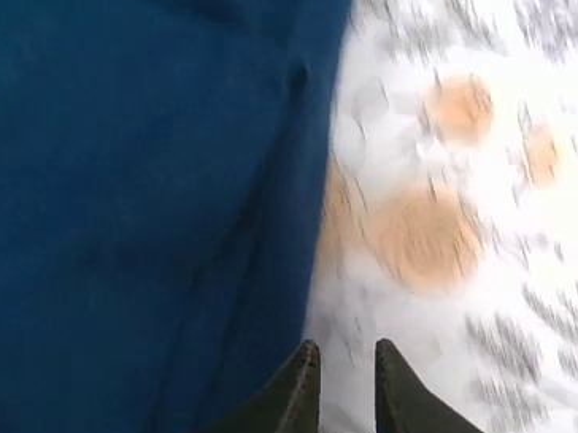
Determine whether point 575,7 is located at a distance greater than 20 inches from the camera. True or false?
false
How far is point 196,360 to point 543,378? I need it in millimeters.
98 millimeters
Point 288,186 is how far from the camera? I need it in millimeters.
156 millimeters
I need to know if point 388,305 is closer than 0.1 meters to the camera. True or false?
false
